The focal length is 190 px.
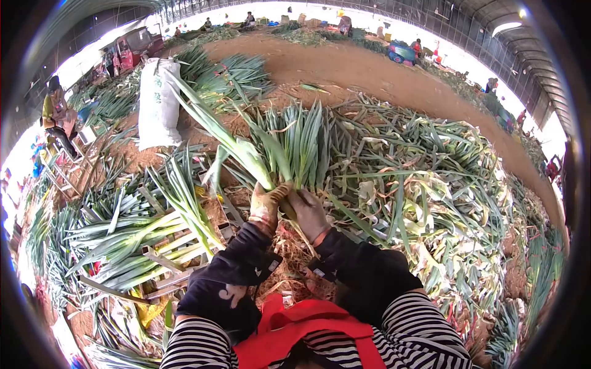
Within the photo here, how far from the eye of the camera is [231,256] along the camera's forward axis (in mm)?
321

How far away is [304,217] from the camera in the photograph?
0.389m

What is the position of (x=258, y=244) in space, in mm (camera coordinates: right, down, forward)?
(-60, 116, 346)

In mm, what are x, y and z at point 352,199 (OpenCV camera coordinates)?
(330, 80, 961)

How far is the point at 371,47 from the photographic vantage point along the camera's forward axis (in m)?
3.571

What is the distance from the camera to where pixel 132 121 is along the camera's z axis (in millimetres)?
1647

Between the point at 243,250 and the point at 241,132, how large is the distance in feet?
3.976

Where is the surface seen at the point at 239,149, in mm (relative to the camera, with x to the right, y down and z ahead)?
(-106, -73, 382)

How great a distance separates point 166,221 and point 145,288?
16.72 inches

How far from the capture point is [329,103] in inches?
64.89

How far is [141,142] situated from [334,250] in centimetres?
167.2

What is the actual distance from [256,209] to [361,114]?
1529 mm

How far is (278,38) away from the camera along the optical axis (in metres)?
3.681

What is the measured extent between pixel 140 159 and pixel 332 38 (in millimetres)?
5151

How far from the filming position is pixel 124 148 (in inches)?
49.69

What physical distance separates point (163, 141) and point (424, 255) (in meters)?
1.890

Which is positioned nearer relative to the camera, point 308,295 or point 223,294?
point 223,294

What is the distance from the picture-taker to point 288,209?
43.5cm

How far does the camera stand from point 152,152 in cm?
125.3
